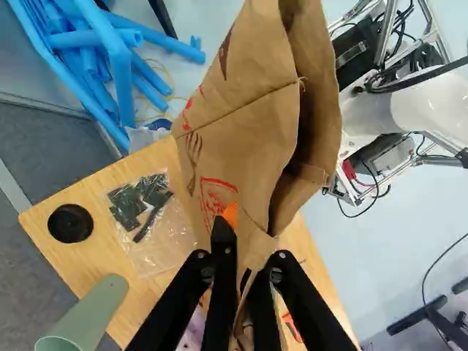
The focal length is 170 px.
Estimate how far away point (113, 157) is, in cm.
91.4
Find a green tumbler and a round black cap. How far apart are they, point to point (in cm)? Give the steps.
Green tumbler: pixel (91, 314), depth ≈ 31.5 cm
Round black cap: pixel (71, 223), depth ≈ 37.8 cm
Difference in the image plane ≈ 18.3 cm
Depth difference = 37.8 - 31.5 = 6.3 cm
Total distance = sqrt(difference in the image plane^2 + depth difference^2) = sqrt(18.3^2 + 6.3^2) = 19.4 cm
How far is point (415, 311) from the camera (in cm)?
145.0
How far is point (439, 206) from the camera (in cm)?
127.5
